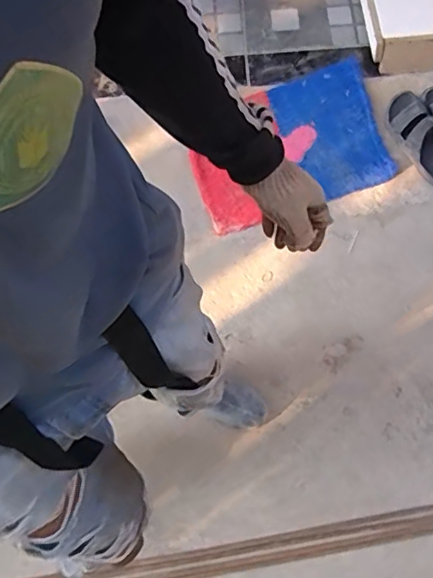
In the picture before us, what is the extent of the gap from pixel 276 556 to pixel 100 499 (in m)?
0.753

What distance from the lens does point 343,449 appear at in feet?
4.536

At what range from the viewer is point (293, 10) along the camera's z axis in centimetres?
188.3

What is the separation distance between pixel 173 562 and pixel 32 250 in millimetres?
1222

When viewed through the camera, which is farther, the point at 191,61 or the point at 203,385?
the point at 203,385

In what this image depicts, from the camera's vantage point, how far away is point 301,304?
1545 mm

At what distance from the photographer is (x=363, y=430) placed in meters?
1.389

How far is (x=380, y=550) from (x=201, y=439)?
52.4 cm

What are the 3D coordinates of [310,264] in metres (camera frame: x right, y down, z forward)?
(0.283, -0.075, 1.587)

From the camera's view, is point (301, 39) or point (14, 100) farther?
point (301, 39)

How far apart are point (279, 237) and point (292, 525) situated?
35.33 inches

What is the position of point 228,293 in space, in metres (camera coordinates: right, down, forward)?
(0.042, 0.010, 1.593)

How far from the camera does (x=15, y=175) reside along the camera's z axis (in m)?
0.257

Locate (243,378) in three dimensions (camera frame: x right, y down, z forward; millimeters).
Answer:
(81, 242, 1486)

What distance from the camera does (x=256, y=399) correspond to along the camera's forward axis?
1449 mm

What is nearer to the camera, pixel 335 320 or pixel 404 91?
pixel 335 320

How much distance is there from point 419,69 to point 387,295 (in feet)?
2.695

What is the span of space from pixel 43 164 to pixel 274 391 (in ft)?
4.198

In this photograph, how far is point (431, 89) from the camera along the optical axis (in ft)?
5.728

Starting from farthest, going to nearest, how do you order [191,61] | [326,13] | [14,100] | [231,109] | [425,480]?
[326,13] → [425,480] → [231,109] → [191,61] → [14,100]

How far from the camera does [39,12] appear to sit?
214 millimetres

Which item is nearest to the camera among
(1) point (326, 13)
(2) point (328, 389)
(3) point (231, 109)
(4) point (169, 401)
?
(3) point (231, 109)

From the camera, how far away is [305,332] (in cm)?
151.4
